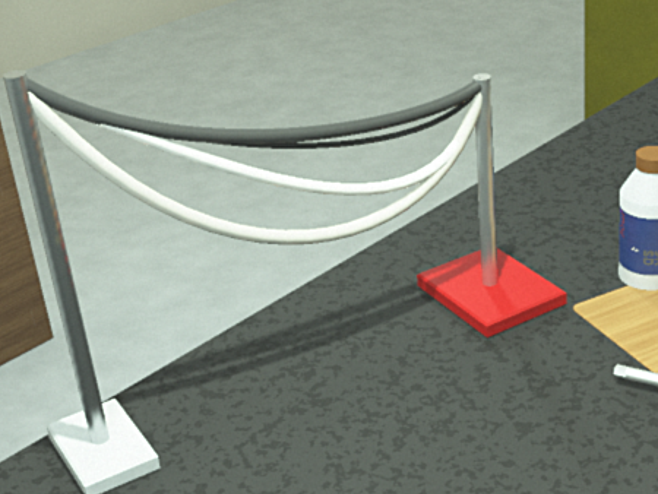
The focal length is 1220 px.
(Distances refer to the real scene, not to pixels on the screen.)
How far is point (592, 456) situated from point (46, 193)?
17.04 inches

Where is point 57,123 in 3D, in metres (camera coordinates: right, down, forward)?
(-0.180, -0.082, 0.823)

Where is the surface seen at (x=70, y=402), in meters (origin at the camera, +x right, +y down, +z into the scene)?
(-0.454, 0.274, 2.187)

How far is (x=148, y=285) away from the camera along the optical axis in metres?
2.521

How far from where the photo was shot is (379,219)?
990 mm

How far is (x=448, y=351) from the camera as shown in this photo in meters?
1.025

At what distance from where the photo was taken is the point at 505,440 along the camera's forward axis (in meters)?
0.914

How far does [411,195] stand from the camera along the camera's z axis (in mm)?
999

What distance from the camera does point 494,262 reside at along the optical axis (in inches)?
42.14

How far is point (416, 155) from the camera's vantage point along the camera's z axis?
2944 mm

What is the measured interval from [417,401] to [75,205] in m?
2.035

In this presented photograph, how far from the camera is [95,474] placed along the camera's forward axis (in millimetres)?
908

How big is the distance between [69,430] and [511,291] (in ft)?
1.283

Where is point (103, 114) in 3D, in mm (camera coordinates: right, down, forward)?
(-153, -90, 836)

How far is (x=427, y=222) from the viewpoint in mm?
1227

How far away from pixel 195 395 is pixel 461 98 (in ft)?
1.069
